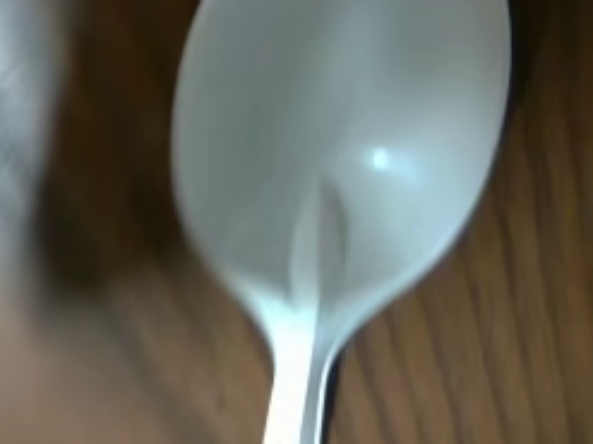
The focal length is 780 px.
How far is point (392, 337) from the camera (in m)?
0.118
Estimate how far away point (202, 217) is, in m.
0.103
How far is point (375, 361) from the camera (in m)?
0.120
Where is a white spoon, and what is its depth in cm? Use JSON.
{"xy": [346, 51], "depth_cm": 9.2}
